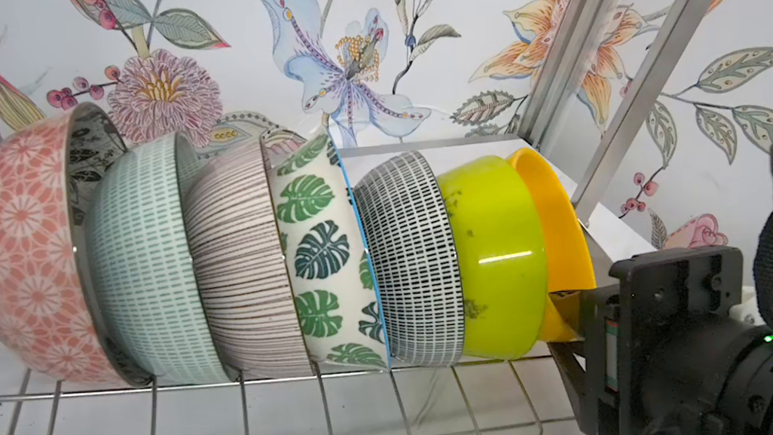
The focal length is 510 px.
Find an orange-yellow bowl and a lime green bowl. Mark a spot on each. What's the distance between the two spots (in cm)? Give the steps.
Orange-yellow bowl: at (569, 258), depth ≈ 24.3 cm
Lime green bowl: at (483, 189), depth ≈ 23.3 cm
Offset in the image plane ≈ 5.2 cm
Depth offset = 24.3 - 23.3 = 1.0 cm
Straight-line distance = sqrt(offset in the image plane^2 + depth offset^2) = sqrt(5.2^2 + 1.0^2) = 5.3 cm
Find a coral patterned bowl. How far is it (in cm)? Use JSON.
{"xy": [41, 173], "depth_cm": 17.3}
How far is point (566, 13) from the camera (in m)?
0.63
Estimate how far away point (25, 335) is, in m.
0.17
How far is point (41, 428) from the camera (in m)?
0.25
